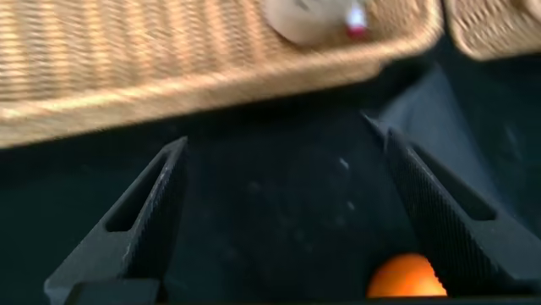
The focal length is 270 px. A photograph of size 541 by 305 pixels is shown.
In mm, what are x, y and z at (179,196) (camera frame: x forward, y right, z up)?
(106, -33, -18)

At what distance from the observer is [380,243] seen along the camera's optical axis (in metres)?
0.240

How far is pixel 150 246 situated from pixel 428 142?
262mm

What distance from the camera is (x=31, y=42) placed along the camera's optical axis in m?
0.186

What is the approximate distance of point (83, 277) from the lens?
63 millimetres

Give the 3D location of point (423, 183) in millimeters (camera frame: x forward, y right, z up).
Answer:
(92, 54, -11)

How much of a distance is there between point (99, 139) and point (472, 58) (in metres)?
0.351

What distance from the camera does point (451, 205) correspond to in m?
0.080

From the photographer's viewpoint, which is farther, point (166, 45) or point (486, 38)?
point (486, 38)

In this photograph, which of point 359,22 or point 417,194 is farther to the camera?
point 359,22

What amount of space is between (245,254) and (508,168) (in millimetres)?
275

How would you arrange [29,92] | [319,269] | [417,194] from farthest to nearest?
[319,269] → [29,92] → [417,194]

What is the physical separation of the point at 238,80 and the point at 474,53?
0.835 feet

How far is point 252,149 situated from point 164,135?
0.227 ft

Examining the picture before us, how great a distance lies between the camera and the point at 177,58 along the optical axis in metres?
0.205

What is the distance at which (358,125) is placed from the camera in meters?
0.243

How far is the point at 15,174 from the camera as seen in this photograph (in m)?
0.190

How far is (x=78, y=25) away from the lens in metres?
0.193

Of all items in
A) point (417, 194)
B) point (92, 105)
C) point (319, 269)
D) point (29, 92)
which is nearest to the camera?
point (417, 194)

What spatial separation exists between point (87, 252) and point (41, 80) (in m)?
0.177

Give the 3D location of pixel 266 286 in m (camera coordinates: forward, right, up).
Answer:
(0.218, 0.001, -0.108)

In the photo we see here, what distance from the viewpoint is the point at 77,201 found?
0.645 ft

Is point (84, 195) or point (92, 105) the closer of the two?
point (92, 105)
